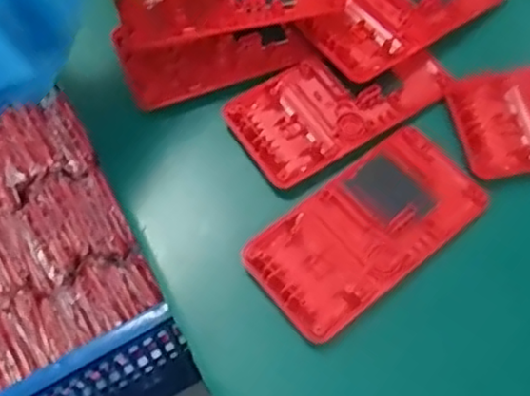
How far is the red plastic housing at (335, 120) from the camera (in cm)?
36.8
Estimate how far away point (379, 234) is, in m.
0.333
